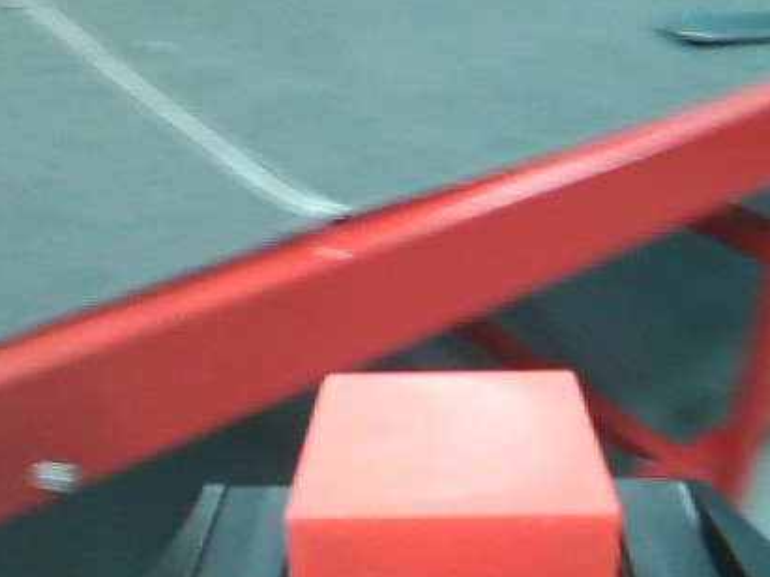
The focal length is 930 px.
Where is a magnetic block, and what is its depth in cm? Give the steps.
Location: (454, 564)
Opposite edges: (289, 569), (621, 569)
Size in the image = 621 - 289 = 332 px
True size: about 3.4 cm
Depth = focal length * true size / size in the image = 930 * 3.4 / 332 = 9.5 cm
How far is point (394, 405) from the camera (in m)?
0.115
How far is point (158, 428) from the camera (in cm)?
55.3
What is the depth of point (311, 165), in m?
0.746
